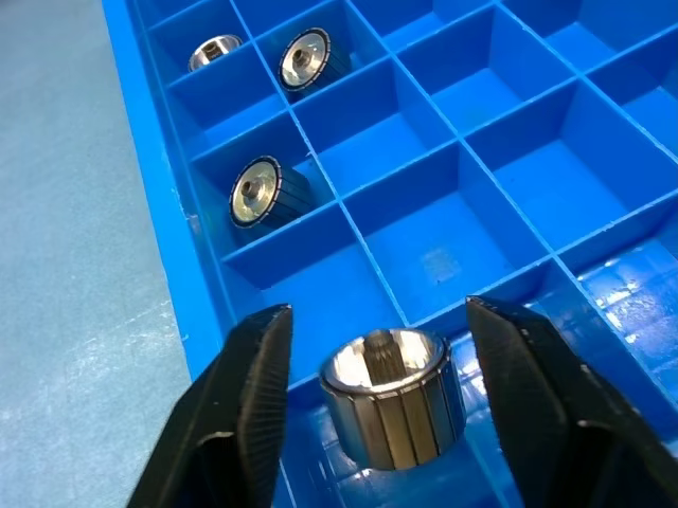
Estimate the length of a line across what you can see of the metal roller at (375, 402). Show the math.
True size ≈ 3.3 cm
Edges: (331, 414), (455, 383)
Size in the image = √((455 - 331)² + (414 - 383)²) = 128 px
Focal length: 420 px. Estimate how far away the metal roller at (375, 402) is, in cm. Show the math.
Depth = focal length · true size / size in the image = 420 · 3.3 / 128 = 10.8 cm
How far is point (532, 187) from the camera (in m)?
0.18
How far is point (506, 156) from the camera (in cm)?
18.3
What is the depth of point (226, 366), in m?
0.08
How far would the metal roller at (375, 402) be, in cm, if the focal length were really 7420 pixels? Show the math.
Depth = focal length · true size / size in the image = 7420 · 3.3 / 128 = 191.3 cm
